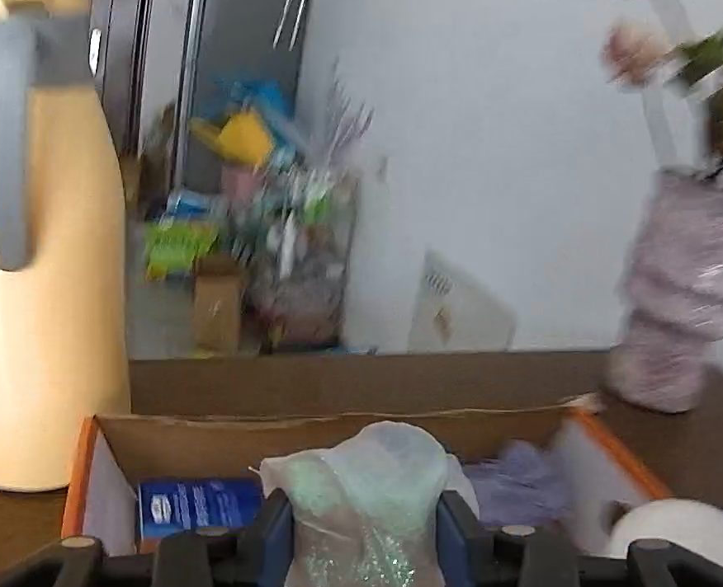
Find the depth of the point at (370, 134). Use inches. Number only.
79.0

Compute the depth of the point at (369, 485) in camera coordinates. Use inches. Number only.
5.4

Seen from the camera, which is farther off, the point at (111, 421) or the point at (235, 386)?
point at (235, 386)

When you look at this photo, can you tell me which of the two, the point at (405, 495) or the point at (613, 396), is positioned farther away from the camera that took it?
point at (613, 396)

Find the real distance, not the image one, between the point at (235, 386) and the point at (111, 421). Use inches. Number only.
7.4

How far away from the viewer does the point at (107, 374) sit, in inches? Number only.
14.5

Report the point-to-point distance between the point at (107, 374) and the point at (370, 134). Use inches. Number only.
68.8

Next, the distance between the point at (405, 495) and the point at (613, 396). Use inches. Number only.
21.3

